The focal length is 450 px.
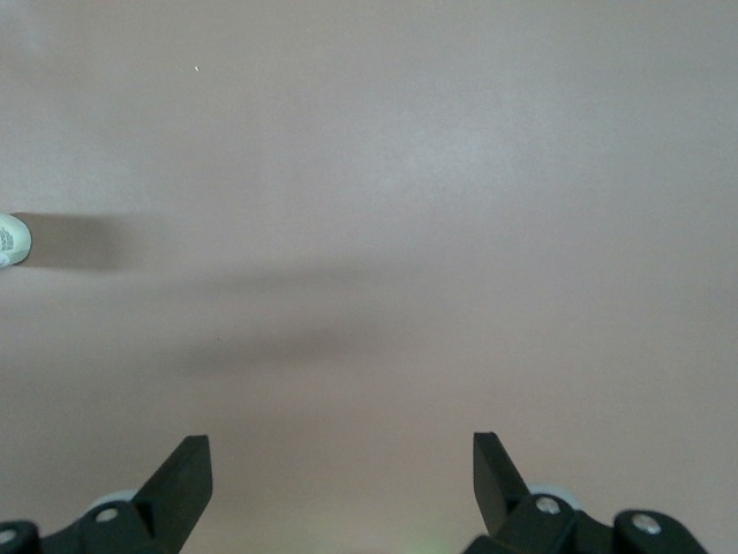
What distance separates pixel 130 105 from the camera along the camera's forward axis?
589mm

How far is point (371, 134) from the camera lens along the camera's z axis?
592mm

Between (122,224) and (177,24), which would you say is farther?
(122,224)

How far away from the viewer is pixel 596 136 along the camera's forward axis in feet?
1.929

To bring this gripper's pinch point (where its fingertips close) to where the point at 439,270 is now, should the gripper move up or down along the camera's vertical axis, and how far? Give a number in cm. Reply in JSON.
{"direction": "up", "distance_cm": 7.1}

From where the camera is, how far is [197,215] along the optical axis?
61.3 centimetres

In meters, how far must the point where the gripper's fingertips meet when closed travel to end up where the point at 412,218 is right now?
0.473

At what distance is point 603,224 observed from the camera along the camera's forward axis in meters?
0.607

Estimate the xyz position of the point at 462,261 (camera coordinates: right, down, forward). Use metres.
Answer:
(0.126, -0.024, 0.619)

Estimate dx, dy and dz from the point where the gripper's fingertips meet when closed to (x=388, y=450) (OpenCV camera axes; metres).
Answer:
(0.035, 0.198, 0.504)

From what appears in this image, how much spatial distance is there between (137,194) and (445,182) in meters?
0.421

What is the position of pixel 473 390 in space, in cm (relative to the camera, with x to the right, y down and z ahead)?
(14.8, 16.3, 65.0)

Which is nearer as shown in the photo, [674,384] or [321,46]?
[321,46]

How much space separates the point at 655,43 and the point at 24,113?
0.833m

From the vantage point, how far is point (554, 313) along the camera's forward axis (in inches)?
24.75

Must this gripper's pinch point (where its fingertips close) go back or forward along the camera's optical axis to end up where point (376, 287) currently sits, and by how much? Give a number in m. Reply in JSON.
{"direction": "forward", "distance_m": 0.463}

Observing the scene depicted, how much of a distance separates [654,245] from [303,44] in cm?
54.3

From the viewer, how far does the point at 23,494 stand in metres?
0.687

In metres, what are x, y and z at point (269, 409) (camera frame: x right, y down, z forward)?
(-0.152, 0.193, 0.660)

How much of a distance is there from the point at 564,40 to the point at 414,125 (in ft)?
0.716

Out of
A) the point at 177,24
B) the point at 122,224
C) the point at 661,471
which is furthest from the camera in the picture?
the point at 661,471

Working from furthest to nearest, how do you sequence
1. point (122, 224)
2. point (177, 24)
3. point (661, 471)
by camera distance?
1. point (661, 471)
2. point (122, 224)
3. point (177, 24)

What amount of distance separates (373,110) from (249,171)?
0.184 meters

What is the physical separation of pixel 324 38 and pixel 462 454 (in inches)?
24.14

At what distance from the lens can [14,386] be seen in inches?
25.87

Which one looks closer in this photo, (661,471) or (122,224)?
(122,224)

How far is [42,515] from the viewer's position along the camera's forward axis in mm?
693
